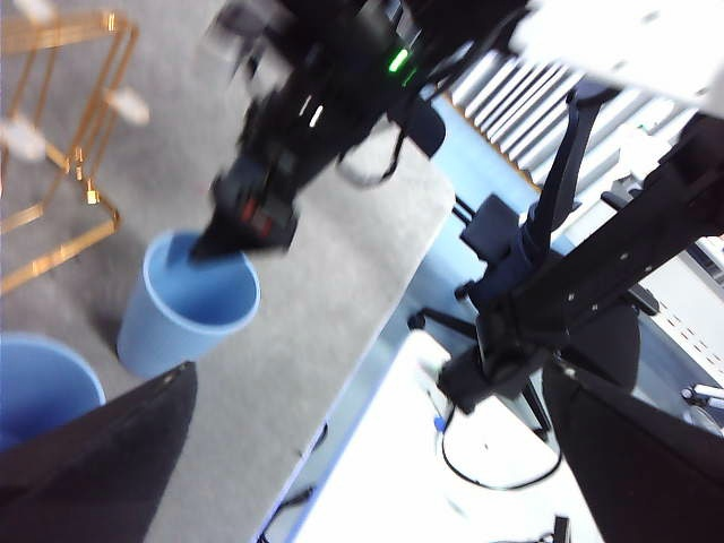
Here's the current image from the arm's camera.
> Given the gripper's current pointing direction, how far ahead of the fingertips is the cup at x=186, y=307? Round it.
Close to 27 cm.
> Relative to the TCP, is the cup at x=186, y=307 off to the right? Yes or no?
No.
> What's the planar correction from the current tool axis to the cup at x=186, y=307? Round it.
It's 15 cm to the left and 10 cm down.
